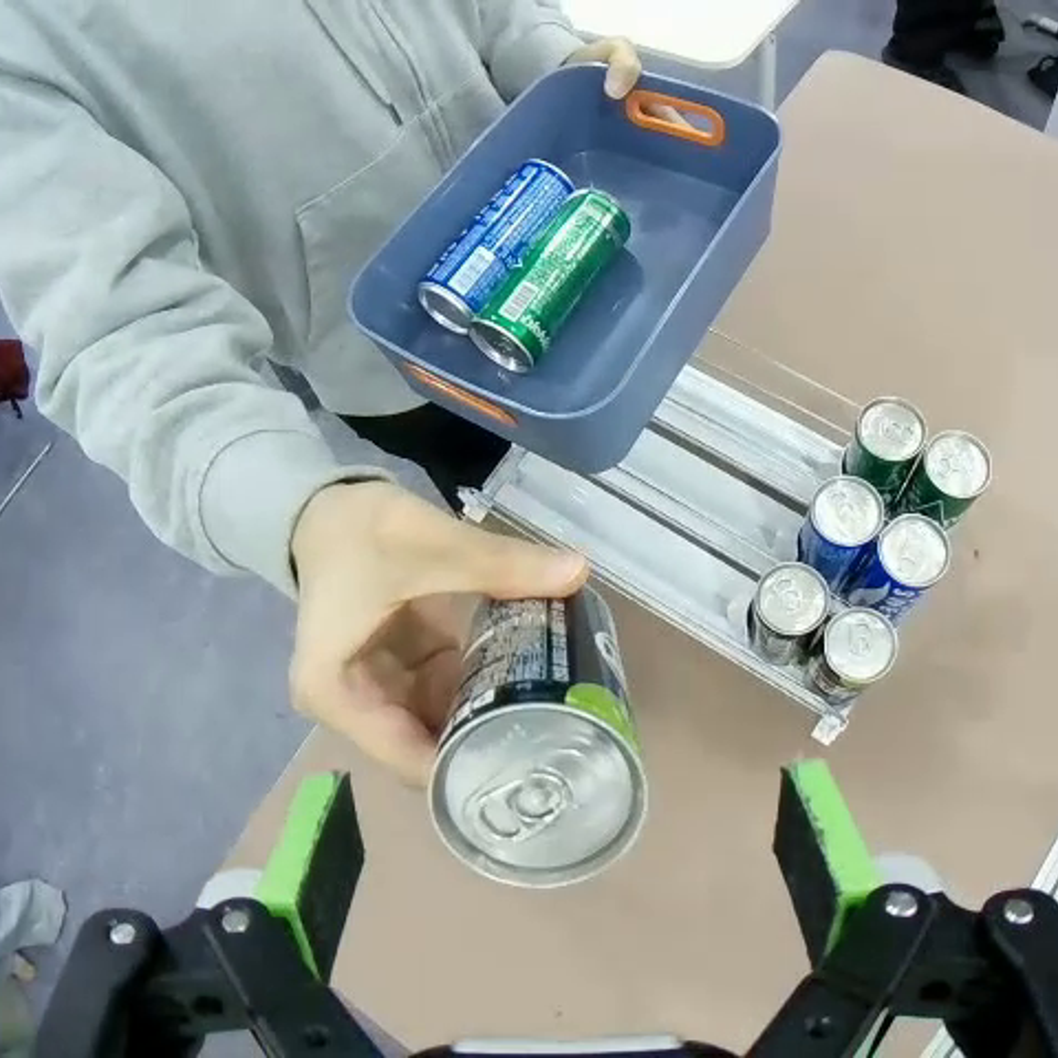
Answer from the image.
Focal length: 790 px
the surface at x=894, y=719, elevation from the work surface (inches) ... 0.0
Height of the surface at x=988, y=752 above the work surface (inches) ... 0.0
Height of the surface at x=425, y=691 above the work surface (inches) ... 14.3
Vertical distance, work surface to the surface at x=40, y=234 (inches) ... 16.5
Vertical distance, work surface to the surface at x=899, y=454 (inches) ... 5.6
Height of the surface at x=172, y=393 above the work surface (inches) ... 14.7
